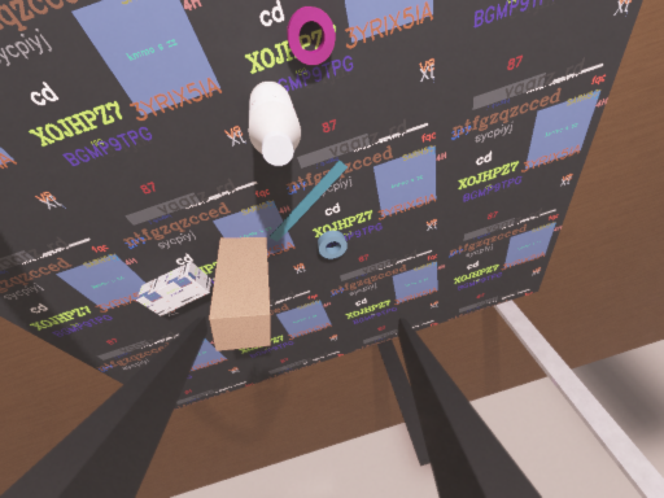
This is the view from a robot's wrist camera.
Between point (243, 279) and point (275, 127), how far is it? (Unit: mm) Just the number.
255
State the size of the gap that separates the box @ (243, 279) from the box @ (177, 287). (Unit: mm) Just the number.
36
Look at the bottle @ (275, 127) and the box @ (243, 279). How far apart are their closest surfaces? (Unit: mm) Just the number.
205
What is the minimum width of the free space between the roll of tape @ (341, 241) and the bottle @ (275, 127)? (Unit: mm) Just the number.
219
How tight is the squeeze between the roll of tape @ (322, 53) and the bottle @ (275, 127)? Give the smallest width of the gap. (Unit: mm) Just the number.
40
